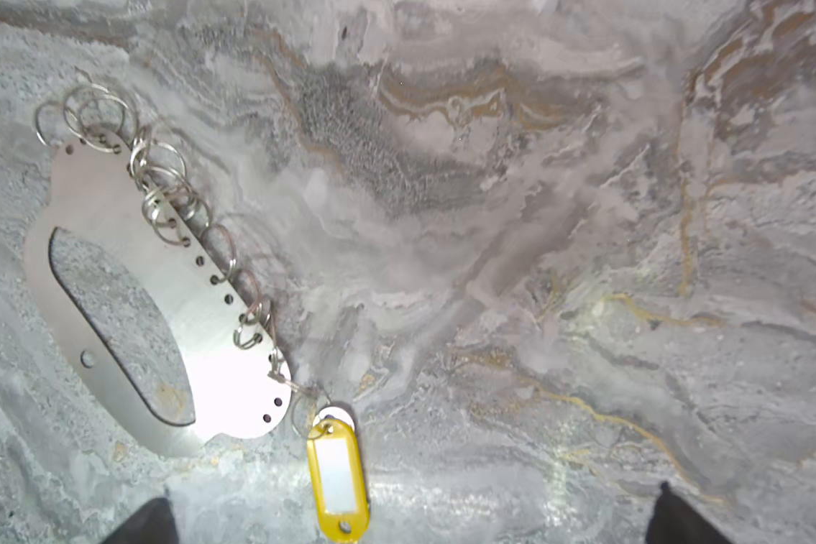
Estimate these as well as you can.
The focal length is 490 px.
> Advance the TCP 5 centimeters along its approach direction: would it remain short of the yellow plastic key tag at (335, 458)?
yes
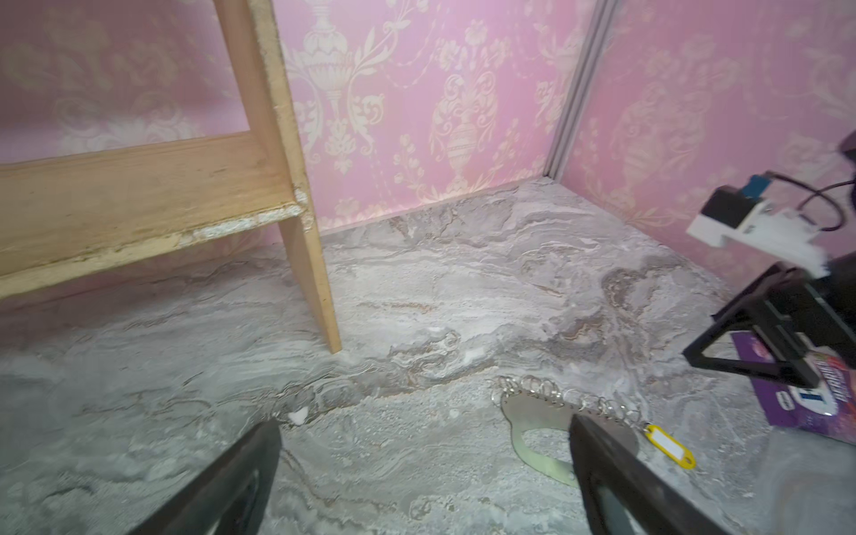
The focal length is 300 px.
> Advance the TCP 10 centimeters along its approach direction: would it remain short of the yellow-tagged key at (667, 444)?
yes
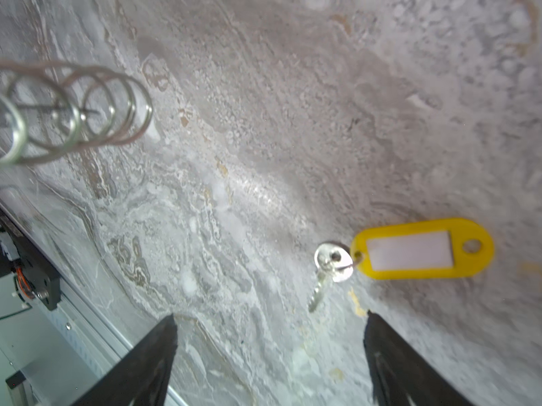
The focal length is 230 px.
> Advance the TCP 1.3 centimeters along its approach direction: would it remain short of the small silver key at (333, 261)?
yes
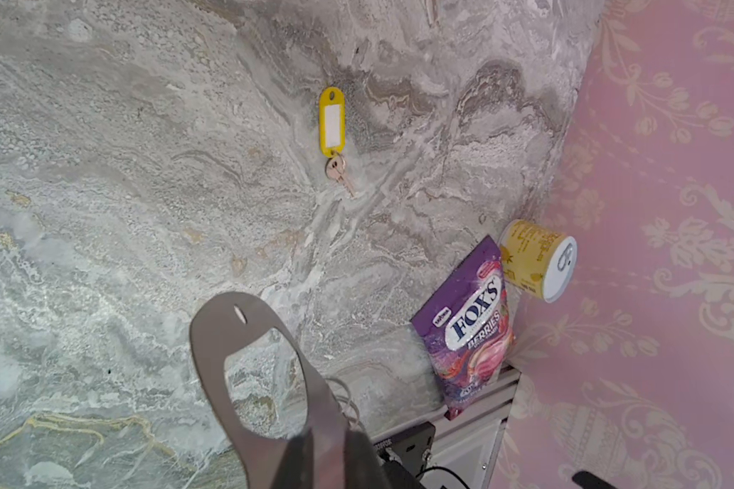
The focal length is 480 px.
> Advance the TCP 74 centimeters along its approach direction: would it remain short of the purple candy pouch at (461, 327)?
no
